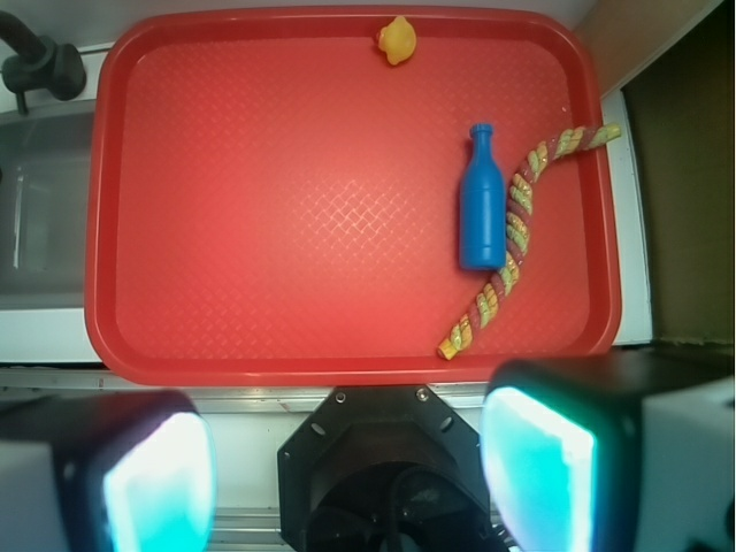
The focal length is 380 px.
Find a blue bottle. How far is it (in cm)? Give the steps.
Pixel: (482, 200)
Edge pixels: (482, 123), (482, 269)
Span in pixels = 269 - 123 = 146 px
Actual span ≈ 10.7 cm
Distance = focal length · actual span / span in pixels = 380 · 10.7 / 146 = 27.8 cm
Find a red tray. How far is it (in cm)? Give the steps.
Pixel: (288, 207)
Edge pixels: (90, 197), (610, 193)
Span in pixels = √((610 - 90)² + (197 - 193)²) = 520 px
Actual span ≈ 39.4 cm
Distance = focal length · actual span / span in pixels = 380 · 39.4 / 520 = 28.8 cm
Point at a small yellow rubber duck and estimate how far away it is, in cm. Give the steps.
Pixel: (397, 39)
Edge pixels: (387, 25), (410, 58)
Span in pixels = √((410 - 387)² + (58 - 25)²) = 40 px
Actual span ≈ 3.1 cm
Distance = focal length · actual span / span in pixels = 380 · 3.1 / 40 = 29.4 cm
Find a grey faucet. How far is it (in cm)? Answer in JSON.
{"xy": [40, 63], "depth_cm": 26.9}
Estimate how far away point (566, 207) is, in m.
0.292
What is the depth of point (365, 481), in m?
0.201
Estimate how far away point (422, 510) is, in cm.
18.9
